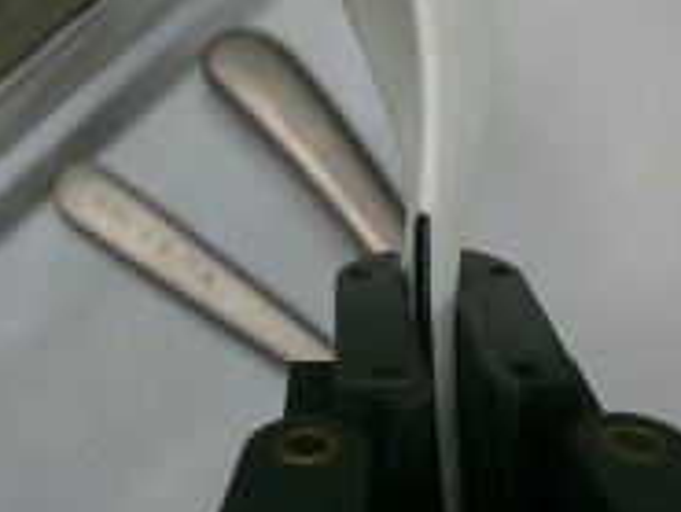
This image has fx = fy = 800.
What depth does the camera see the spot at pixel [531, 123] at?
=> approx. 0.169 meters
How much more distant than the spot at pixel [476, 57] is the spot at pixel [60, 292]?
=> approx. 0.065 meters
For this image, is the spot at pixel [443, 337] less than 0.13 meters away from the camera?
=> yes
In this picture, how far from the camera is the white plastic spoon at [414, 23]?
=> approx. 0.089 meters
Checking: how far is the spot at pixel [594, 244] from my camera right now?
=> approx. 0.164 meters
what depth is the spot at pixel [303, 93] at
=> approx. 0.166 meters
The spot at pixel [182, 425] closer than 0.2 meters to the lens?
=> yes
